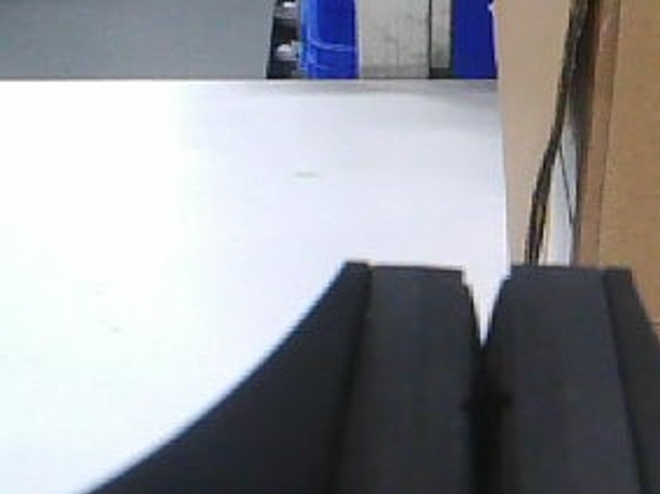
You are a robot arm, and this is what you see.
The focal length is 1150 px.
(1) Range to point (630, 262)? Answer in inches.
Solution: 13.2
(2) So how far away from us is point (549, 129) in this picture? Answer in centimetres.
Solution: 34.3
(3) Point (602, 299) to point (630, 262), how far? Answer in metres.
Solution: 0.233
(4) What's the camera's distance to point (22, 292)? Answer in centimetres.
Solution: 58.5
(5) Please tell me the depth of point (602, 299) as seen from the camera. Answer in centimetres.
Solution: 10.9
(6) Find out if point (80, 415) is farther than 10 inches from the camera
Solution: Yes.
